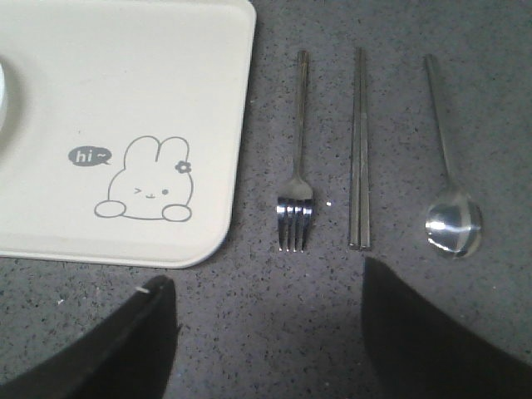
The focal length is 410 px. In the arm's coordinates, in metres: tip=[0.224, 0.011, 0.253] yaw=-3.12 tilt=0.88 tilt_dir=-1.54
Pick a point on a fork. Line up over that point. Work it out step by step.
Fork: pixel (298, 179)
Where the gripper would land: (277, 366)
Error right in the image ≈ 0.020 m
Error up in the image ≈ 0.124 m
Image right, in the arm's axes = (cos(yaw), sin(yaw)) = (cos(-3.12), sin(-3.12)) = (-1.000, -0.022)
Image up, in the arm's axes = (-sin(yaw), cos(yaw)) = (0.022, -1.000)
Move = error right × image right + error up × image up = 0.020 × (-1.000, -0.022) + 0.124 × (0.022, -1.000) = (-0.017, -0.124) m
Target = tip + move = (0.224, 0.011) + (-0.017, -0.124) = (0.207, -0.113) m
Distance to move = √((-0.017)² + (-0.124)²) = 0.125 m
Lined up already (within 0.02 m)? 0.125 ≥ 0.02, so no
